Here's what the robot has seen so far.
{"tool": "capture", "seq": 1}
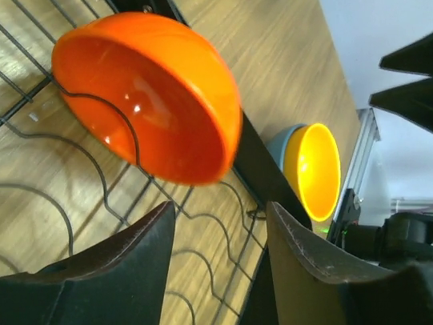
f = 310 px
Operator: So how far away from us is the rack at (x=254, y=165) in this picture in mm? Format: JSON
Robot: {"value_mm": 282}
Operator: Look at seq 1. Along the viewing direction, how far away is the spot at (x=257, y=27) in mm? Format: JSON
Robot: {"value_mm": 382}
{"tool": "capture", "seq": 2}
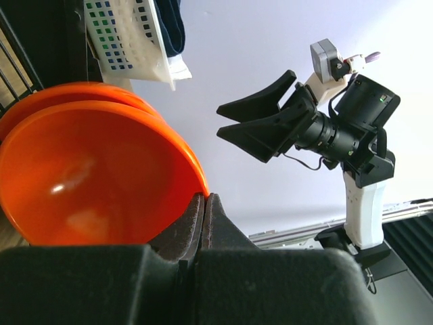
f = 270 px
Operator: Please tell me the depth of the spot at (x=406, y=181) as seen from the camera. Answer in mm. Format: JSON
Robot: {"value_mm": 900}
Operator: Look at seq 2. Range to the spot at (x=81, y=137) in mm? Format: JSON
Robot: {"value_mm": 150}
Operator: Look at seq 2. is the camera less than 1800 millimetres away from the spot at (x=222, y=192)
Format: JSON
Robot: {"value": true}
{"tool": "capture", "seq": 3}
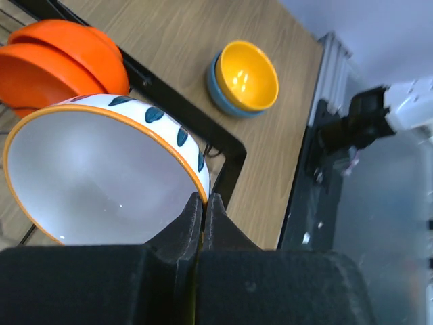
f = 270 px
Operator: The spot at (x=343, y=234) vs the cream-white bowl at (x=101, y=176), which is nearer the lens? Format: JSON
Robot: {"value": "cream-white bowl at (x=101, y=176)"}
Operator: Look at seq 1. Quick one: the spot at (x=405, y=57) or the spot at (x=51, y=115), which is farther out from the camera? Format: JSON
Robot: {"value": "spot at (x=405, y=57)"}
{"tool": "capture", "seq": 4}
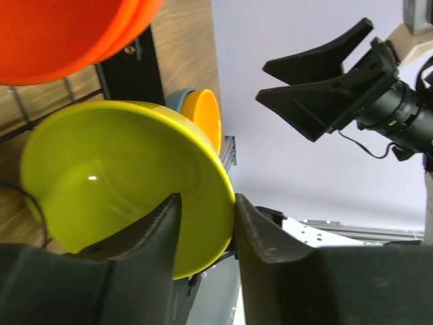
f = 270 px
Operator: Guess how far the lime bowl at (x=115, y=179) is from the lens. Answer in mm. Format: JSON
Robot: {"value_mm": 169}
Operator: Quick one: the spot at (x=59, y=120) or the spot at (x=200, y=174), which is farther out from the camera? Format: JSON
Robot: {"value": "spot at (x=200, y=174)"}
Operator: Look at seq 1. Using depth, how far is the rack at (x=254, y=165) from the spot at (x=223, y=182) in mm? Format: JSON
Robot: {"value_mm": 53}
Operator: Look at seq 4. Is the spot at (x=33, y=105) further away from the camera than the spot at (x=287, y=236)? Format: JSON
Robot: {"value": true}
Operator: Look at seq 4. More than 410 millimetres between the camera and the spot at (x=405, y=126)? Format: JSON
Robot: {"value": false}
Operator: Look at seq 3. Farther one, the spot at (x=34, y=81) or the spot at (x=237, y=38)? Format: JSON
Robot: {"value": "spot at (x=237, y=38)"}
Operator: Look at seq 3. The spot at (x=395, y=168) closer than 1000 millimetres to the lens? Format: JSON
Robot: {"value": true}
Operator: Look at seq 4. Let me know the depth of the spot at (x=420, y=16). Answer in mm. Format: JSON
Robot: {"value_mm": 229}
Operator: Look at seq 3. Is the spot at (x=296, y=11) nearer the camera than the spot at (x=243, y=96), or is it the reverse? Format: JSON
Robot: {"value": "spot at (x=243, y=96)"}
